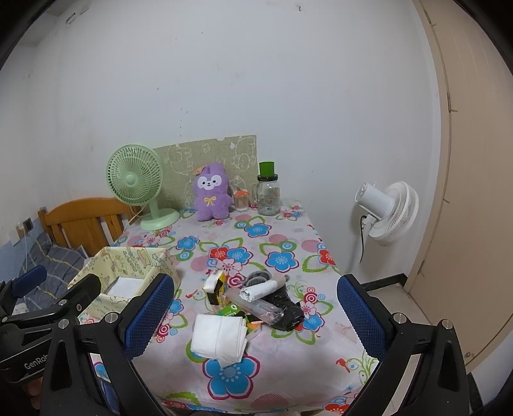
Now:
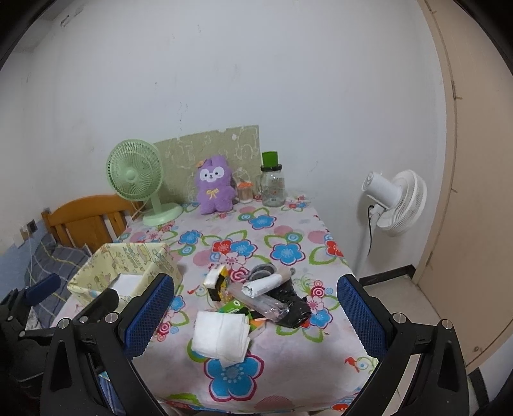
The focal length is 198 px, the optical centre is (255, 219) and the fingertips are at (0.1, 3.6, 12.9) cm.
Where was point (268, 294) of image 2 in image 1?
[264, 299]
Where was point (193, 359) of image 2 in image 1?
[192, 359]
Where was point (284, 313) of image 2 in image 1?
[279, 317]
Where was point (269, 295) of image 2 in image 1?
[265, 300]
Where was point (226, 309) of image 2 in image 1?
[223, 312]
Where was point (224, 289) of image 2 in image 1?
[222, 294]
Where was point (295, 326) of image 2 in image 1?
[289, 329]
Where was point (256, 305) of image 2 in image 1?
[252, 309]
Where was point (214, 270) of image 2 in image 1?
[213, 275]
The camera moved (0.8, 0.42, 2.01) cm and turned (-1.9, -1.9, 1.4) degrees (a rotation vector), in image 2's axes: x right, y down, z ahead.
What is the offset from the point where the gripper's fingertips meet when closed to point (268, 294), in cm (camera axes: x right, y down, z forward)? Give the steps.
In image 1: (264, 299)
Lens distortion: small
Without the rotation = (264, 299) rotated by (1.9, 1.9, -1.4) degrees = (272, 291)
Parallax in x = 272 - 268 = 4 px, too small to triangulate
Depth by eye: about 30.2 cm
Right of the camera: about 2.2 cm
Down from the camera: about 12.2 cm
From the fingertips = (right, down, depth) - fingertips = (2.2, 12.2, 30.2) - (0.1, 3.6, 12.9) = (2.1, 8.6, 17.3) cm
Between the fingers? no
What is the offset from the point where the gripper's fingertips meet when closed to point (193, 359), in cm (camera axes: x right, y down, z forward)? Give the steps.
In image 1: (192, 359)
Lens distortion: significant, but it mostly cancels in the depth
Without the rotation = (192, 359) rotated by (1.9, 1.9, -1.4) degrees = (204, 349)
Parallax in x = 204 - 193 = 11 px
Pixels from centre = 204 - 255 = -51 px
Depth = (focal length * move right - pixels from centre * move ahead) / parallax = (198 * 0.8 - (-51) * 2.01) / 11 = (158.4 - (-102.51)) / 11 = 260.91 / 11 = 23.7 cm
Right of the camera: about -9.5 cm
Down from the camera: about 21.5 cm
From the fingertips = (right, down, depth) - fingertips = (-9.5, 21.5, 23.7) - (0.1, 3.6, 12.9) = (-9.6, 17.9, 10.8) cm
Between the fingers? no
